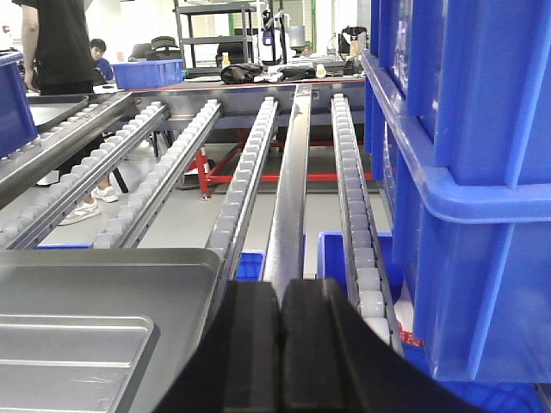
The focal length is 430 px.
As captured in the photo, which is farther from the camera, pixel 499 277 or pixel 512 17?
pixel 499 277

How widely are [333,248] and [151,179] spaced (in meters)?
0.53

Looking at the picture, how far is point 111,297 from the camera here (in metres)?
0.42

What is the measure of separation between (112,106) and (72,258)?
0.73m

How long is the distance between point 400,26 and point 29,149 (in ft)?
2.49

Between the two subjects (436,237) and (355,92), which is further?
(355,92)

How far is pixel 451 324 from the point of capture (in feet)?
0.94

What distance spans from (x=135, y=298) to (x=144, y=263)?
50 millimetres

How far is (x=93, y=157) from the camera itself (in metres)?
0.82

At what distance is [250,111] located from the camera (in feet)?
3.86

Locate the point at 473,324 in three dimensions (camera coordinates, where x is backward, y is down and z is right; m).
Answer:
(-0.285, 0.089, 0.132)

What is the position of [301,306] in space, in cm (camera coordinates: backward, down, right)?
(-9.7, 2.6, 0.6)

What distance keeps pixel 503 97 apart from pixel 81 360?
355mm

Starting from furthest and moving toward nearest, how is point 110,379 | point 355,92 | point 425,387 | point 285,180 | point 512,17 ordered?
1. point 355,92
2. point 285,180
3. point 110,379
4. point 512,17
5. point 425,387

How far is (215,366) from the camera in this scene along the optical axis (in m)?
0.08

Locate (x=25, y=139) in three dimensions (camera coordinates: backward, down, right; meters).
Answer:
(-0.905, -0.112, -0.532)

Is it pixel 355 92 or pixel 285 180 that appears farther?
pixel 355 92

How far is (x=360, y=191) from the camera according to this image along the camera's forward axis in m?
0.61

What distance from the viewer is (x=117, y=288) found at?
42.5 centimetres

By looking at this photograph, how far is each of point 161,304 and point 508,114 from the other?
32.5 cm

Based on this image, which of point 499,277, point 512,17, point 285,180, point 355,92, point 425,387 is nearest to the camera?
point 425,387

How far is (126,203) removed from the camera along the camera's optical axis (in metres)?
0.63

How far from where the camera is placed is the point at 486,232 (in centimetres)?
25.1
